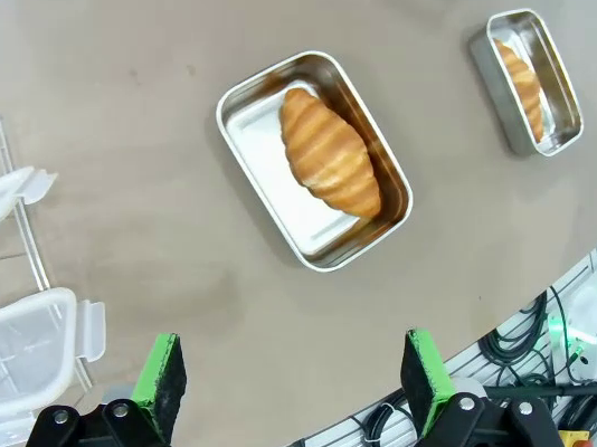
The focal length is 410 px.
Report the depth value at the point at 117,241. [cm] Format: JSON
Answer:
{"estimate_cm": 36.2}
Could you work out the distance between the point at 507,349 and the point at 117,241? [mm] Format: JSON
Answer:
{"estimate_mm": 651}
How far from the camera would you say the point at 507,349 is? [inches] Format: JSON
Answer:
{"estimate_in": 25.2}
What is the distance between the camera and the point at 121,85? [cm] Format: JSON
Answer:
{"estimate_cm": 36.0}
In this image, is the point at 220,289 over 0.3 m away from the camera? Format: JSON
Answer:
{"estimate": true}
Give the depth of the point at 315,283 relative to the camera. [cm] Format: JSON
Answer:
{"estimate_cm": 41.0}
